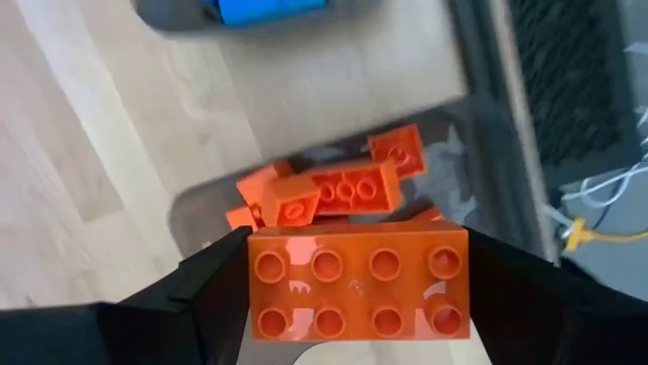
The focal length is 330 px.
Query: A curtain drawn sideways across the camera's view hides the blue block located at (239,16) sooner than the four-stud orange-red block located at (366,282). Was it drawn from the left or right?
Result: left
Query: In pixel coordinates, is x of the four-stud orange-red block located at (366,282) minus x of the blue block located at (239,16) positive or negative?
Result: positive
Query: A caption banner slides in from one edge of the photo. From which edge, top or bottom, must it come to cover the blue block located at (239,16) before the four-stud orange-red block located at (366,282)?
Result: top
